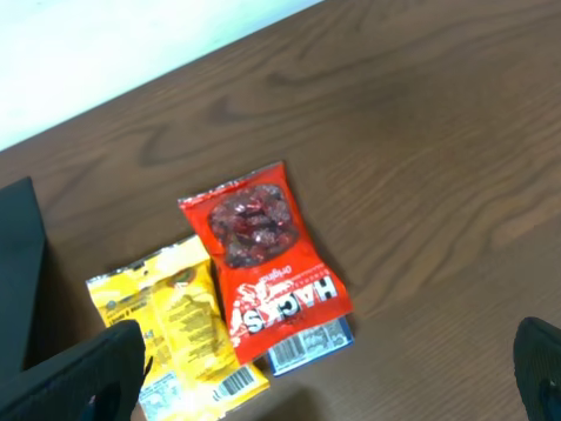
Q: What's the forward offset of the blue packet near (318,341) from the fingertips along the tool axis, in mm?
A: 187
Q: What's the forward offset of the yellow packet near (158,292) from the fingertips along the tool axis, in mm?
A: 215
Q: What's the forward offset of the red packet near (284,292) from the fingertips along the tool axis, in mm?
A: 212
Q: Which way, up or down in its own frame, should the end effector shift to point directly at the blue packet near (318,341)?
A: down
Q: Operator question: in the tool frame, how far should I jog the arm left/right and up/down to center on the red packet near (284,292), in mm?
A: left 37, then down 141
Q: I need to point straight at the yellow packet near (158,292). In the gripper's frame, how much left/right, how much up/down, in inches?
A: left 6.1, then down 5.7
